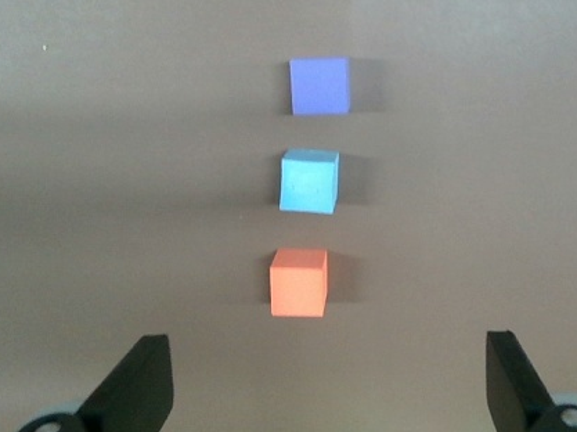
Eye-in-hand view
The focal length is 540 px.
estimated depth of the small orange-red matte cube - 62 centimeters
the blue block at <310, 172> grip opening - 6 centimeters
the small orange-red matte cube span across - 7 centimeters
